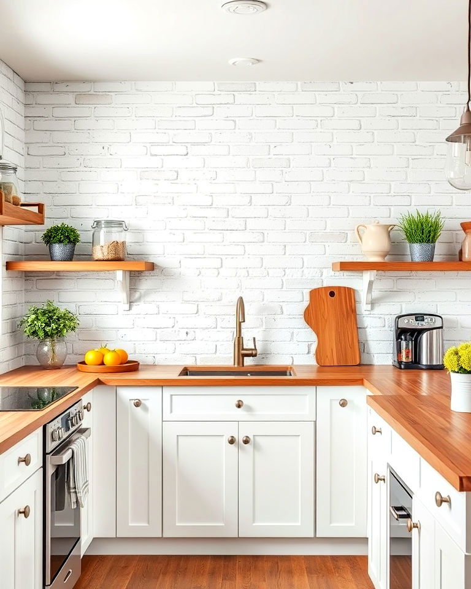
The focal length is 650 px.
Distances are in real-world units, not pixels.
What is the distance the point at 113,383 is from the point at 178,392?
322 millimetres

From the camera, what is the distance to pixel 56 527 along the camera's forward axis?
99.5 inches

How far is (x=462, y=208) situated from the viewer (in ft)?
12.2

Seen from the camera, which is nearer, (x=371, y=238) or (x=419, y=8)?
(x=419, y=8)

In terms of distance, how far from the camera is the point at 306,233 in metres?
3.71

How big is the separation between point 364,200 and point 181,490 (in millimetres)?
1892

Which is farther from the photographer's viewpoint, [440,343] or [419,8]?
[440,343]

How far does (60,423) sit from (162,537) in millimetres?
984

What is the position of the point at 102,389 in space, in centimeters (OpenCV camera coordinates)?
(-66, 47, 320)

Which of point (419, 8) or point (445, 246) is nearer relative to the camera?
point (419, 8)

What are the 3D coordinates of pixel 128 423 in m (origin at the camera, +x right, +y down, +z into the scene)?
(-0.53, 0.64, 3.21)

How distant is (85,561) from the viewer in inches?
126

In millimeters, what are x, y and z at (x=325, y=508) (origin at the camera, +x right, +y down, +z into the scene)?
(445, 1059, 3201)

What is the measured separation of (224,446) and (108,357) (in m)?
0.77

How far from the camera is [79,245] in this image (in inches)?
147

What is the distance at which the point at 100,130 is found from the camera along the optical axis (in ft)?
12.2

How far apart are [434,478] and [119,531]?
1889 mm

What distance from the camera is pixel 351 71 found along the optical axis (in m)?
3.53

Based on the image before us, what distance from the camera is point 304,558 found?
324cm

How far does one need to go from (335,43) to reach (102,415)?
2132 mm

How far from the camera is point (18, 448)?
85.7 inches
